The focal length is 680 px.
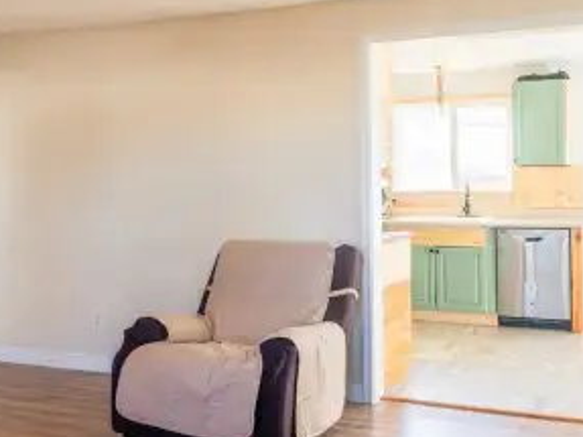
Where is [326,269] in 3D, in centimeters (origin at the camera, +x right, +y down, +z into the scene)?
(19, 27, 361)

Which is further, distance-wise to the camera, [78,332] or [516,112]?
[516,112]

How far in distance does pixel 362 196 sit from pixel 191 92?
133 cm

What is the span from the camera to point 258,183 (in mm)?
4146

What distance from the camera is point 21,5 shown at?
4.14 m

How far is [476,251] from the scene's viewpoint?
5761mm

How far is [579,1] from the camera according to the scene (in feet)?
10.5

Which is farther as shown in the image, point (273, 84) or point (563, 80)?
point (563, 80)

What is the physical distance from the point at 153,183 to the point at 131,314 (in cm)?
87

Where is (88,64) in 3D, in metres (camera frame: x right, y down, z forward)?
(-1.34, -1.05, 4.73)

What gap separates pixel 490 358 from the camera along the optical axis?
4.69m

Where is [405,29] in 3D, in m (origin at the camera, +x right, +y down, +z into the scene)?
(0.64, -1.05, 3.66)

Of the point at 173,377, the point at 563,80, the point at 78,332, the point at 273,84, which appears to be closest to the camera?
the point at 173,377

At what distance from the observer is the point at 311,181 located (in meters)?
3.98

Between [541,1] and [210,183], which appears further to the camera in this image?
[210,183]

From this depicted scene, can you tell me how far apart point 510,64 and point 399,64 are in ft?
3.45

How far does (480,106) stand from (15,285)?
4.30 m

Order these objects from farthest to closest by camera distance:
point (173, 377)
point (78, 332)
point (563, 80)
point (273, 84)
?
point (563, 80), point (78, 332), point (273, 84), point (173, 377)

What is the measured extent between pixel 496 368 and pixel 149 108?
2860 mm

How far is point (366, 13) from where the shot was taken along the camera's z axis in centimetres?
377

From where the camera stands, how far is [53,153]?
489 cm

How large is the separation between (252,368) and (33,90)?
299cm

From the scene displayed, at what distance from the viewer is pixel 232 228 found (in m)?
4.24
